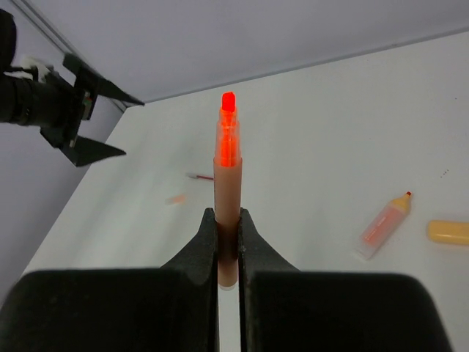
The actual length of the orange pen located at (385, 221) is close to 9.9 cm.
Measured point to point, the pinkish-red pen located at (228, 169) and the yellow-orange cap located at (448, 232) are 31.7 cm apart.
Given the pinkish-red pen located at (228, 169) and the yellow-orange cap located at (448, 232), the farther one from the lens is the yellow-orange cap.
